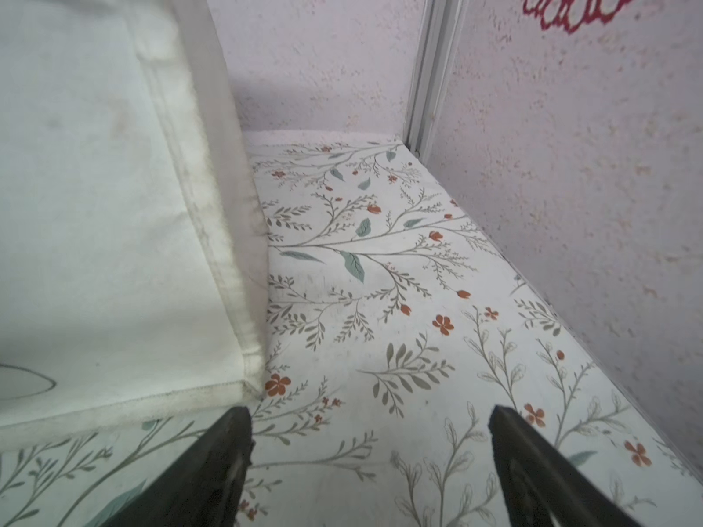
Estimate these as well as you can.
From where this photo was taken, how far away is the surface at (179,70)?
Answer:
0.085m
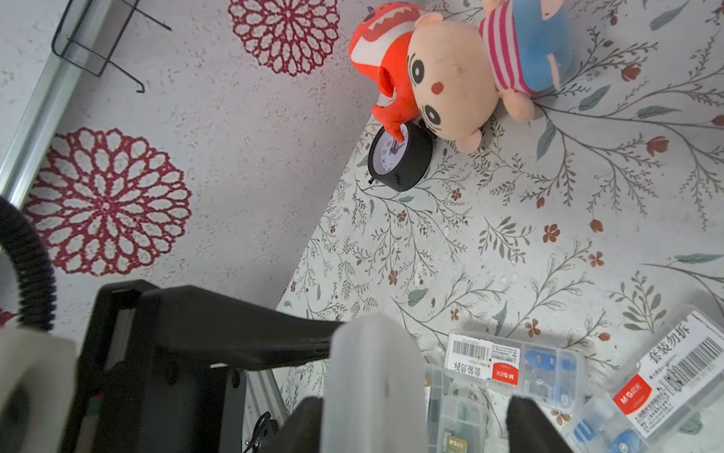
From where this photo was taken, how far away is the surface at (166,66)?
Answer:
0.559m
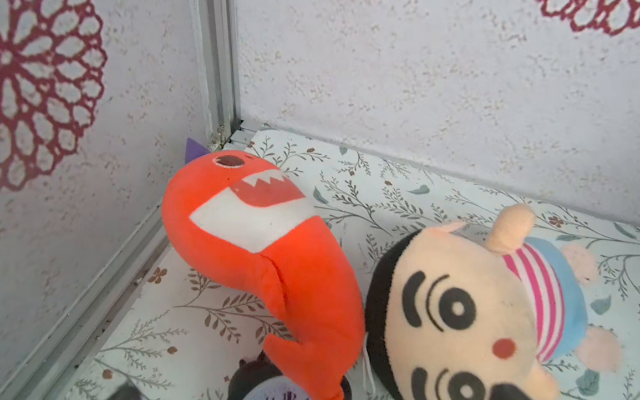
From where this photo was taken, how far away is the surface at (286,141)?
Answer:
0.464m
